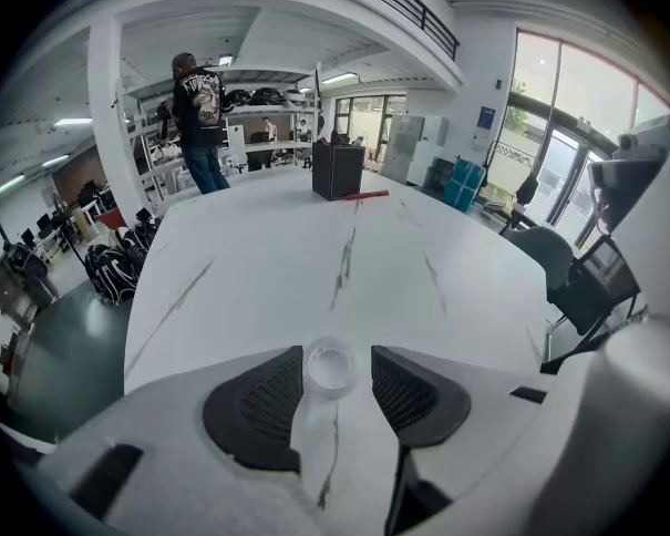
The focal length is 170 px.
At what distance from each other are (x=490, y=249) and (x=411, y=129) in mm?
4540

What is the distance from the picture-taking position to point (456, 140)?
268.0cm

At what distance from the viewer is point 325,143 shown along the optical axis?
0.317 m

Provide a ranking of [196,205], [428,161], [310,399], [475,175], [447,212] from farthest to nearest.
1. [428,161]
2. [475,175]
3. [447,212]
4. [196,205]
5. [310,399]

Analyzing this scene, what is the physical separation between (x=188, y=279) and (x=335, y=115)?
7.005 meters

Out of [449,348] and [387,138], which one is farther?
[387,138]

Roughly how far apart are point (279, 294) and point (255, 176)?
8.040ft

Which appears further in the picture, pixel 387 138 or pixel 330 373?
pixel 387 138

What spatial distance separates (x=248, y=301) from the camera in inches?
6.36

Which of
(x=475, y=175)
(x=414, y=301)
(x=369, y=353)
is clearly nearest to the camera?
(x=369, y=353)

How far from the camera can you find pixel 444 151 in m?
3.017

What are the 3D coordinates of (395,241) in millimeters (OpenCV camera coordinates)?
(98, -42, 258)

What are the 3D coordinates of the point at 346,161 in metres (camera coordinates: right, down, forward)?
(0.023, -0.223, 0.312)

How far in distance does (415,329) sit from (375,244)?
0.140 meters

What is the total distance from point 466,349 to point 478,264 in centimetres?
17.5

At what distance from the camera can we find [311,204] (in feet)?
1.119

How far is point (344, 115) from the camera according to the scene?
451.4 centimetres

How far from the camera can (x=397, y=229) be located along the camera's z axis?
0.287 meters

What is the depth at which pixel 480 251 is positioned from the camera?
0.854ft

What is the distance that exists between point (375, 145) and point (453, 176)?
303.5cm

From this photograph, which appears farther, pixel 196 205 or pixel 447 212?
pixel 447 212

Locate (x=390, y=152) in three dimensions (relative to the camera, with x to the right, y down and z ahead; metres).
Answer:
(1.454, -3.057, 3.761)

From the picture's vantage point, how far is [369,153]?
15.493 feet
